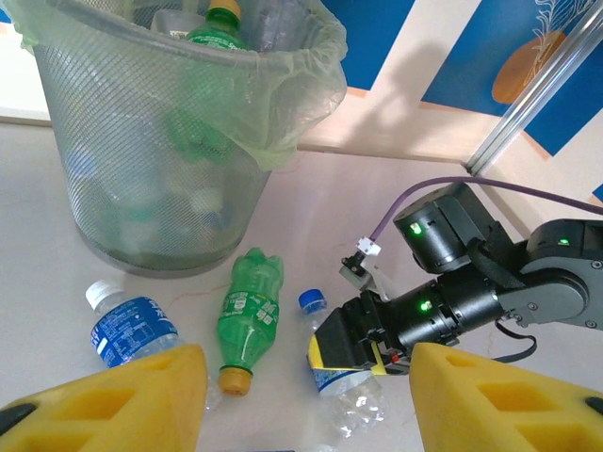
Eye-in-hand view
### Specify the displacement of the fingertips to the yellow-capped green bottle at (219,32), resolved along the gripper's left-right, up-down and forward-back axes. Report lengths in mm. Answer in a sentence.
Relative to the jaws and in their own frame, the yellow-capped green bottle at (219,32) is 76 mm to the left, 85 mm up and 294 mm forward.

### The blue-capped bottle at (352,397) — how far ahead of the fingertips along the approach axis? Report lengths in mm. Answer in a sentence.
Along where the gripper points, the separation between its tips and the blue-capped bottle at (352,397) is 193 mm.

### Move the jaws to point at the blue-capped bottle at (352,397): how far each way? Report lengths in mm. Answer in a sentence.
Relative to where the gripper currently aims, the blue-capped bottle at (352,397) lies 49 mm to the right and 249 mm down.

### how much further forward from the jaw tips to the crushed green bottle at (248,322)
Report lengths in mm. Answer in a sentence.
Moving straight along its axis, the tool tip reaches the level of the crushed green bottle at (248,322) after 217 mm.

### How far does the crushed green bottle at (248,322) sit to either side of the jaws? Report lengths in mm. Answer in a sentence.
To line the gripper up with the crushed green bottle at (248,322), it needs to move 56 mm to the left.

